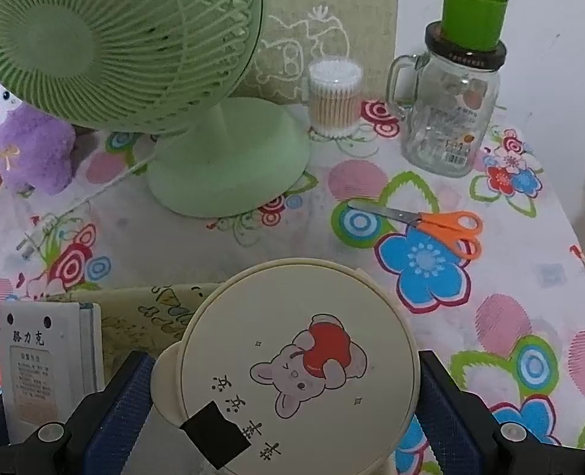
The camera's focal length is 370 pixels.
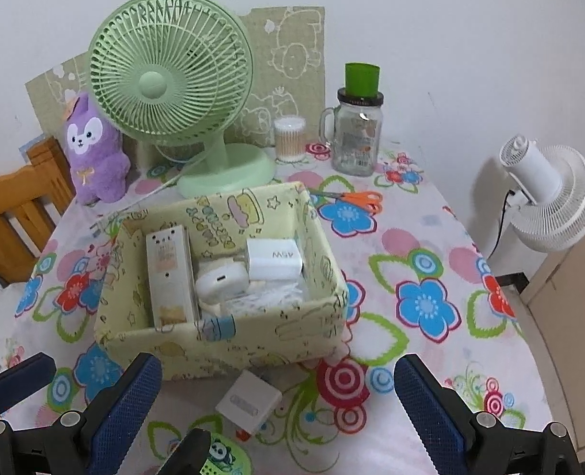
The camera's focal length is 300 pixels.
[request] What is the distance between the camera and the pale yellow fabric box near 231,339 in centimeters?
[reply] approximately 20.1 cm
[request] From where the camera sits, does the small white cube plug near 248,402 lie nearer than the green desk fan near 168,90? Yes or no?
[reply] yes
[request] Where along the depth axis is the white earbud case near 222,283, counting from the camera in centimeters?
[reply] approximately 26.5 cm
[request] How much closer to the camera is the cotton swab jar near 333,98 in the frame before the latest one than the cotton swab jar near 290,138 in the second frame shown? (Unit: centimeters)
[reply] 14.4 cm
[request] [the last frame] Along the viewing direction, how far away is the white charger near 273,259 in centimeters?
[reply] approximately 30.4 cm
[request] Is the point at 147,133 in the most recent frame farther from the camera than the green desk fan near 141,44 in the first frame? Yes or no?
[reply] yes
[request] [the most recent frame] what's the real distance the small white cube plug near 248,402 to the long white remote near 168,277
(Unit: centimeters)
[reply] approximately 14.4 cm
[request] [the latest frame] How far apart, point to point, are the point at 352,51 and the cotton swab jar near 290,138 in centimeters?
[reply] approximately 21.8 cm
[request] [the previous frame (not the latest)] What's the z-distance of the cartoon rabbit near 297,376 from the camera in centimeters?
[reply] approximately 10.3 cm
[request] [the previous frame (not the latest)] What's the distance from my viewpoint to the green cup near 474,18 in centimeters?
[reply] approximately 22.3 cm
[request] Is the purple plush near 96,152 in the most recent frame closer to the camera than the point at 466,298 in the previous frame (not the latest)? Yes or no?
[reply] no
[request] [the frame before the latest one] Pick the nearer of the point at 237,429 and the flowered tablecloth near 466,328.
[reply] the point at 237,429
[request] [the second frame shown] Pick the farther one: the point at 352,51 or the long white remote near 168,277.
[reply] the point at 352,51
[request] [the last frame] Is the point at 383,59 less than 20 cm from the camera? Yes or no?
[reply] no
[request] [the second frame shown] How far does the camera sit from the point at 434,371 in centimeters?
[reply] approximately 24.9 cm
